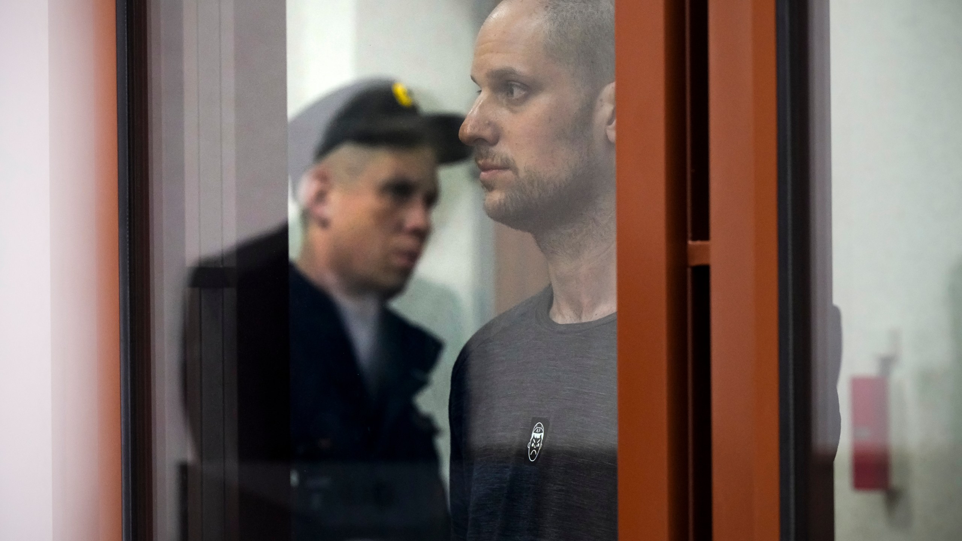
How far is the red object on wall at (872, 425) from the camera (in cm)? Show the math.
Edge pixels: (869, 376), (871, 489)
Real size ≈ 10.3 cm
Size in the image = sqrt((871 - 869)^2 + (489 - 376)^2) = 113 px
Focal length ≈ 4200 px
Distance = focal length * real size / size in the image = 4200 * 10.3 / 113 = 382.8 cm
